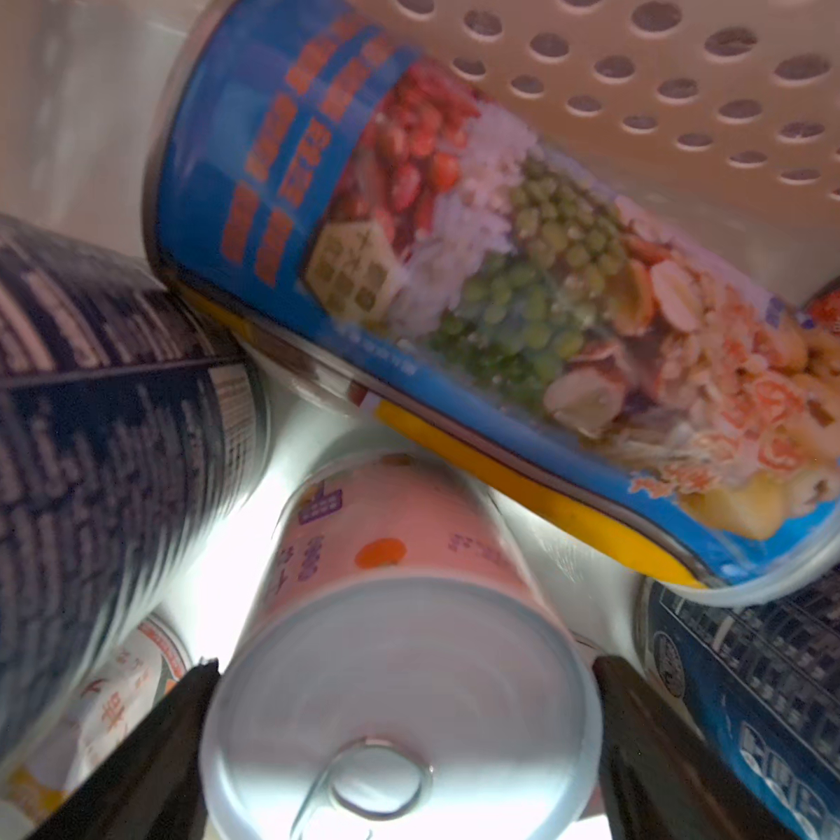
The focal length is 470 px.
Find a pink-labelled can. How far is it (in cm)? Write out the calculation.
Pixel: (407, 707)
Endpoints: (241, 646), (575, 646)
Apparent size = 575 − 241 = 334 px
Actual size ≈ 5.6 cm
Distance from the camera = focal length × actual size / apparent size = 470 × 5.6 / 334 = 7.9 cm
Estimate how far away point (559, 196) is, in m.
0.081
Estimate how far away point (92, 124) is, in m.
0.131
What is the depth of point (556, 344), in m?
0.081
